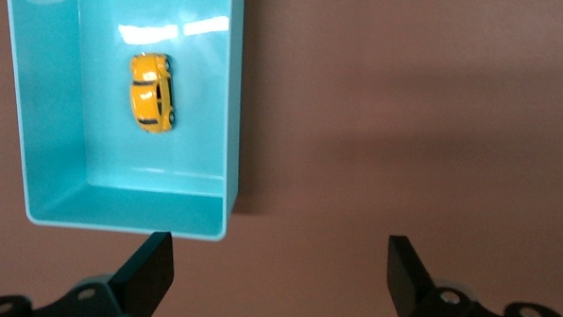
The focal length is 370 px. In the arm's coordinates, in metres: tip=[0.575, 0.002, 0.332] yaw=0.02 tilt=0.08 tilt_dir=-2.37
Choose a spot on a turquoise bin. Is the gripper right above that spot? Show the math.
Turquoise bin: pixel (47, 76)
Going straight down, the gripper lands at: (311, 128)
Error right in the picture ≈ -0.313 m
Error up in the picture ≈ 0.076 m
Picture right, in the arm's axes = (cos(yaw), sin(yaw)) = (cos(0.02), sin(0.02)) = (1.000, 0.020)
Picture up, in the arm's axes = (-sin(yaw), cos(yaw)) = (-0.020, 1.000)
Move = error right · picture right + error up · picture up = -0.313 · (1.000, 0.020) + 0.076 · (-0.020, 1.000) = (-0.315, 0.070) m
New position = tip + move = (0.575, 0.002) + (-0.315, 0.070) = (0.260, 0.072) m
Distance to move = √((-0.315)² + 0.070²) = 0.323 m
Lined up (within 0.02 m)? 0.323 ≥ 0.02, so no
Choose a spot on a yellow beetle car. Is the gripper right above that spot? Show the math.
Yellow beetle car: pixel (150, 93)
Going straight down, the gripper lands at: (311, 128)
Error right in the picture ≈ -0.201 m
Error up in the picture ≈ 0.052 m
Picture right, in the arm's axes = (cos(yaw), sin(yaw)) = (cos(0.02), sin(0.02)) = (1.000, 0.020)
Picture up, in the arm's axes = (-sin(yaw), cos(yaw)) = (-0.020, 1.000)
Move = error right · picture right + error up · picture up = -0.201 · (1.000, 0.020) + 0.052 · (-0.020, 1.000) = (-0.202, 0.048) m
New position = tip + move = (0.575, 0.002) + (-0.202, 0.048) = (0.373, 0.050) m
Distance to move = √((-0.202)² + 0.048²) = 0.208 m
Lined up (within 0.02 m)? 0.208 ≥ 0.02, so no
